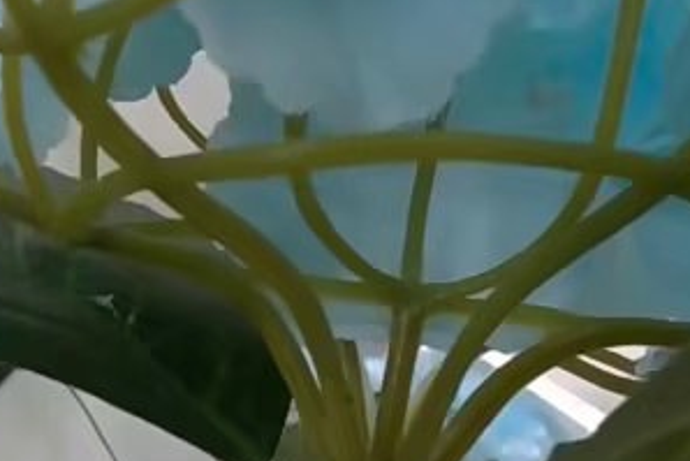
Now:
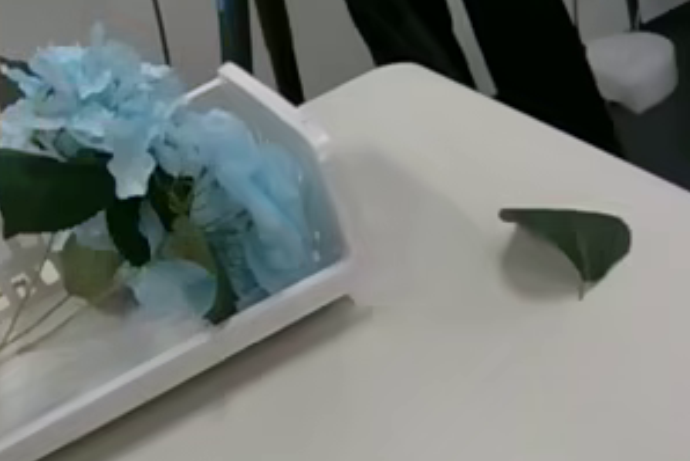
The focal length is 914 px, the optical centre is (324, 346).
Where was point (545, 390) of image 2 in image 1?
out of view
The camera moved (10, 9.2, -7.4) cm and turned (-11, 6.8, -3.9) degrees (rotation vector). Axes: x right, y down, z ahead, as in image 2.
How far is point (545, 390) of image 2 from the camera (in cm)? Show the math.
Match in image 1: out of view, so can't triangulate
Depth ≈ 51.6 cm
